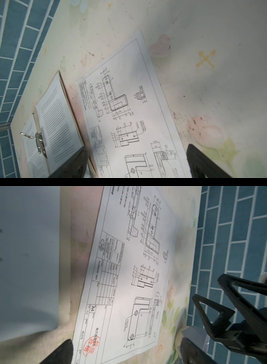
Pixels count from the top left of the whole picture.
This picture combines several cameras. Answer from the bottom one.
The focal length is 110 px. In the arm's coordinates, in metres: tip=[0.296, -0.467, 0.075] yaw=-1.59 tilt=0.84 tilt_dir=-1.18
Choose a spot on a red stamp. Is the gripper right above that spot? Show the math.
Red stamp: pixel (90, 343)
Spot straight below the gripper: (91, 318)
Error right in the picture ≈ -0.003 m
Error up in the picture ≈ -0.030 m
Picture right, in the arm's axes = (cos(yaw), sin(yaw)) = (cos(-1.59), sin(-1.59)) = (-0.019, -1.000)
Picture up, in the arm's axes = (-sin(yaw), cos(yaw)) = (1.000, -0.019)
Move = error right * picture right + error up * picture up = -0.003 * (-0.019, -1.000) + (-0.030) * (1.000, -0.019) = (-0.030, 0.004) m
New position = tip + move = (0.296, -0.467) + (-0.030, 0.004) = (0.266, -0.463) m
Distance to move = sqrt((-0.030)^2 + 0.004^2) = 0.030 m
Lined up (within 0.02 m)? 0.030 >= 0.02, so no
